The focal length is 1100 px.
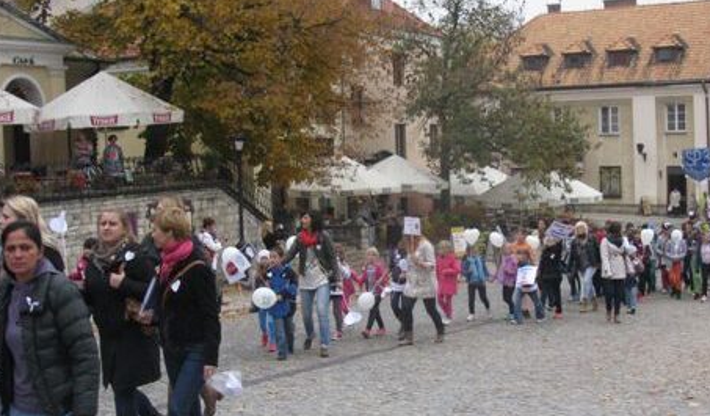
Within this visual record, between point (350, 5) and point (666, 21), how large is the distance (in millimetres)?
31370

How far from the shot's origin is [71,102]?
25869 millimetres

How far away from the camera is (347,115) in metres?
39.1

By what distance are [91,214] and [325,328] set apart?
43.9 ft

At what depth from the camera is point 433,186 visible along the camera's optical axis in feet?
130

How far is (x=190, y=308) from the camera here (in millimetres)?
7037

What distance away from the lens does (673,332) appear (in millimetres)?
16761

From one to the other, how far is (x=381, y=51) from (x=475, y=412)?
25259mm

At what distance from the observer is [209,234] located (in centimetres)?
1961

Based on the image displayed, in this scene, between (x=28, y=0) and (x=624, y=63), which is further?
(x=624, y=63)

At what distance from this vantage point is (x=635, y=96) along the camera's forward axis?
5405cm

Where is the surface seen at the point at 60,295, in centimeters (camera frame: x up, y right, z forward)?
(-44, -146, 551)

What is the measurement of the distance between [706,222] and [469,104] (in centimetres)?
1572

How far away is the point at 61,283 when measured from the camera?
5.56 meters

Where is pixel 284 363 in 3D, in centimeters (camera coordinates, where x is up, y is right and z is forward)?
(-186, -84, 1320)

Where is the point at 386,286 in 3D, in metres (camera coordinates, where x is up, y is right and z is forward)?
(-1.16, 0.47, 16.30)

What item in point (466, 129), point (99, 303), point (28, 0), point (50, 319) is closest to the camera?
point (50, 319)

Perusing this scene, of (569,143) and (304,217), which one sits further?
(569,143)

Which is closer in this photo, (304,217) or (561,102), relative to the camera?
(304,217)

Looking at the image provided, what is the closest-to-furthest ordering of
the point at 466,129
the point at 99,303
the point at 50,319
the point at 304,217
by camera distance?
the point at 50,319
the point at 99,303
the point at 304,217
the point at 466,129

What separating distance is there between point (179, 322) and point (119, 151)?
69.2 ft

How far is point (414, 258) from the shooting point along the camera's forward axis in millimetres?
14948

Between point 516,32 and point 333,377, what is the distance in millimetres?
29836
